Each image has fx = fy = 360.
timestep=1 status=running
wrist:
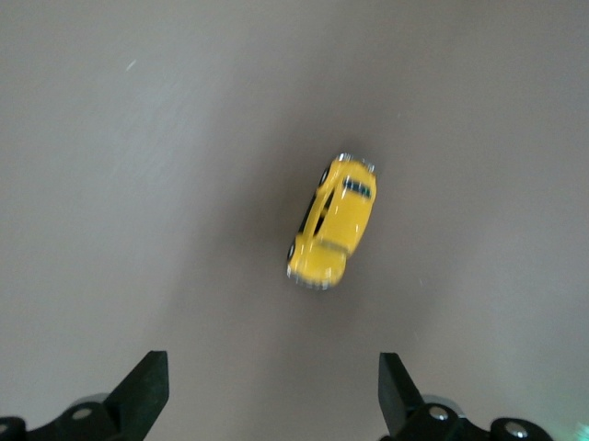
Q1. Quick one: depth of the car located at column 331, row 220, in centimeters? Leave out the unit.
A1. 26.9

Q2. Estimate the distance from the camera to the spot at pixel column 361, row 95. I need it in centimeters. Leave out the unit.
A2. 29.3

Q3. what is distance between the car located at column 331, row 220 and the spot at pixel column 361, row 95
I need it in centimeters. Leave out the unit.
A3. 11.0

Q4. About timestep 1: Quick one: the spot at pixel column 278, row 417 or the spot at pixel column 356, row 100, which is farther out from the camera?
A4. spot at pixel column 278, row 417

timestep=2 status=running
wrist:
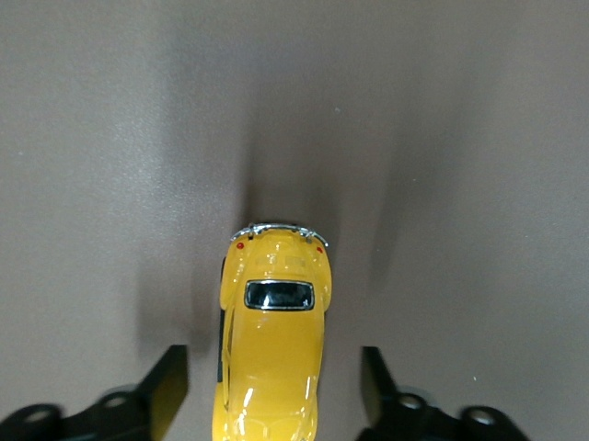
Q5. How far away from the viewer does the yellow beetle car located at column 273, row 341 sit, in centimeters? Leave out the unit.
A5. 12.5

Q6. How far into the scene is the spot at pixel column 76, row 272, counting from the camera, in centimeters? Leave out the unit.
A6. 15.0

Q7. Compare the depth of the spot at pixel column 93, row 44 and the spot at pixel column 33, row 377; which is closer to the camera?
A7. spot at pixel column 93, row 44

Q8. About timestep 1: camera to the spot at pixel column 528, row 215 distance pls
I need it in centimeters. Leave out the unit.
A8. 35.5

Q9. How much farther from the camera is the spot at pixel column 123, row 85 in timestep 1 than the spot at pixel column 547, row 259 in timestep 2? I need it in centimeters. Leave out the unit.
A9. 7.5

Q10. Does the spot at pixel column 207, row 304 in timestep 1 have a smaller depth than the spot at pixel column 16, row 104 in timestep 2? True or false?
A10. false

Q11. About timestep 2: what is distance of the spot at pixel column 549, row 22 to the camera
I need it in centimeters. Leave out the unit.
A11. 15.7

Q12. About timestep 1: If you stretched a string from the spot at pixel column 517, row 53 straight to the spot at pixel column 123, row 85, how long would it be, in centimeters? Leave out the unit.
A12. 33.2

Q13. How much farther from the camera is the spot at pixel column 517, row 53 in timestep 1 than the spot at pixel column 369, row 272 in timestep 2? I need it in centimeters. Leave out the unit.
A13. 14.8

